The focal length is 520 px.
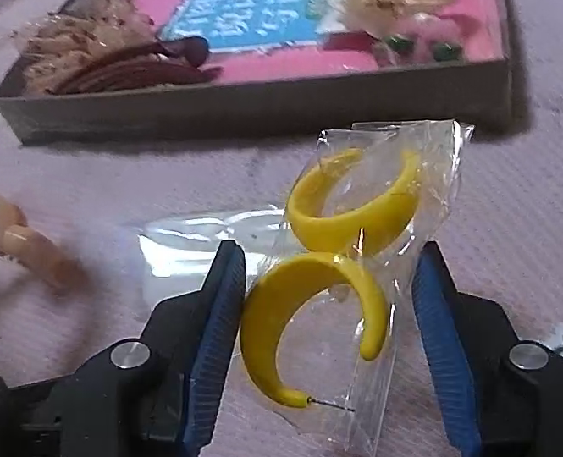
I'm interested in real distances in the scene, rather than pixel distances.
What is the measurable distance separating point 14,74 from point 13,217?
110 millimetres

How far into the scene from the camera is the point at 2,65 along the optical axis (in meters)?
0.394

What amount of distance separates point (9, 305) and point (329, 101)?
0.630 feet

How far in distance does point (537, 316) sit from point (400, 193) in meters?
0.091

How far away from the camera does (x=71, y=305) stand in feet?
0.765

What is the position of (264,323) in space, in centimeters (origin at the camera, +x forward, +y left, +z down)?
(12.4, 0.4, 2.3)

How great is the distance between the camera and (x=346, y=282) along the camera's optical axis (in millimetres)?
120

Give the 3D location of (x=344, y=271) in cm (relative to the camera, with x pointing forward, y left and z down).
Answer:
(11.9, -1.4, 1.0)

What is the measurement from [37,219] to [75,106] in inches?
2.66

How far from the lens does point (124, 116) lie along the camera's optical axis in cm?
26.8

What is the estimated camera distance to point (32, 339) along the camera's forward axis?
22.6 centimetres

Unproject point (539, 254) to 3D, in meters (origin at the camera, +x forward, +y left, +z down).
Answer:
(0.183, -0.098, 0.013)

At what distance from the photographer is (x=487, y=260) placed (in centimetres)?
19.0

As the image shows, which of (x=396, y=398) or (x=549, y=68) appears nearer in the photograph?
(x=396, y=398)

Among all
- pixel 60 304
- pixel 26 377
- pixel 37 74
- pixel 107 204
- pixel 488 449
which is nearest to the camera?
pixel 488 449

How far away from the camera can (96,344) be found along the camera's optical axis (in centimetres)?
21.7

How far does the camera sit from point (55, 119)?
285 millimetres

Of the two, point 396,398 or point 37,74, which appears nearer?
point 396,398

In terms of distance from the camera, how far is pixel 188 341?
90 mm

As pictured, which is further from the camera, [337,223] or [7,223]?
[7,223]

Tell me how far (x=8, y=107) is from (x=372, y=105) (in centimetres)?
22.4

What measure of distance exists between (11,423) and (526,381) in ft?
0.266

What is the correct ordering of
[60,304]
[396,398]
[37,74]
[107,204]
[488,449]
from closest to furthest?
[488,449]
[396,398]
[60,304]
[107,204]
[37,74]
